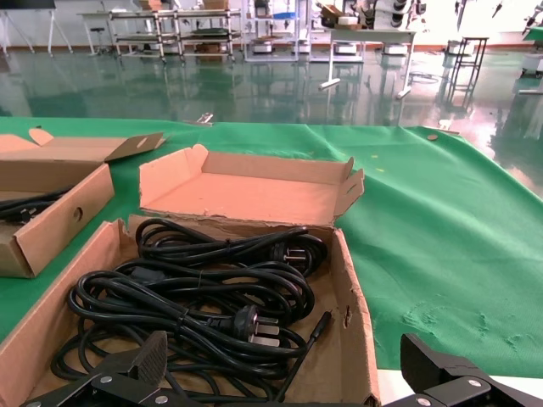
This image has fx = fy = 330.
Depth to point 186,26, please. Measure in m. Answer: 4.785 m.
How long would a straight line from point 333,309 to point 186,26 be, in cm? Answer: 538.6 cm.
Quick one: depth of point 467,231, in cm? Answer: 40.3 cm.
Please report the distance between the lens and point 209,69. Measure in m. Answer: 4.262 m.
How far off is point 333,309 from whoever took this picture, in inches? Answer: 12.1 in.
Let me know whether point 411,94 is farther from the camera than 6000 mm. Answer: No.
